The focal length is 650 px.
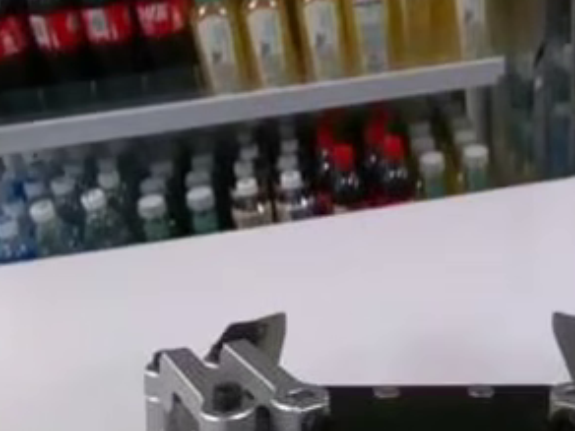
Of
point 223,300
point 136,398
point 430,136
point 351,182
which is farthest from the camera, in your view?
point 430,136

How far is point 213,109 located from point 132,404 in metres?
0.646

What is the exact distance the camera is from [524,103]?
87.7 cm

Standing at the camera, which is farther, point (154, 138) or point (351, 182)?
point (154, 138)

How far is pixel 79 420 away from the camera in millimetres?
313

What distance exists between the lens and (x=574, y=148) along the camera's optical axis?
2.763 ft

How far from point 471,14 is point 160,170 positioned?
0.558 m

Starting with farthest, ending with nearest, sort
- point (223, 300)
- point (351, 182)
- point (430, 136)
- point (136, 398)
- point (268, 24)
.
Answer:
point (430, 136) → point (351, 182) → point (268, 24) → point (223, 300) → point (136, 398)

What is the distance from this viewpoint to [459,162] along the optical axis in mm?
1009

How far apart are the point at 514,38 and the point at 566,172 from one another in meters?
0.200

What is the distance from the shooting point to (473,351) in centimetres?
30.3

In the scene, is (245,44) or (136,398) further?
(245,44)

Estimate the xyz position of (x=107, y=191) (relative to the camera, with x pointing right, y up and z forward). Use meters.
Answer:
(-0.270, 0.038, 1.039)

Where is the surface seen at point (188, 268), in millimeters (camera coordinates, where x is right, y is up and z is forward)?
(-58, -31, 407)

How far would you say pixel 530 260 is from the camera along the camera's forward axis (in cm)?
35.1

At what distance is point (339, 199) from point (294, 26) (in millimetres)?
264

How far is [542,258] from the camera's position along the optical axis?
0.351m

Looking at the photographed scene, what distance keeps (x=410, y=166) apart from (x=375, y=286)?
2.301 feet

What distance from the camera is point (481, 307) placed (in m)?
0.327

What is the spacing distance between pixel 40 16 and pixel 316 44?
14.25 inches

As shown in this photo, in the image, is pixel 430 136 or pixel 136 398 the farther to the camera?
pixel 430 136

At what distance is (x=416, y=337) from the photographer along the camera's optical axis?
318 millimetres

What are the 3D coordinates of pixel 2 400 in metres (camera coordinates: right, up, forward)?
(-0.133, -0.087, 0.335)
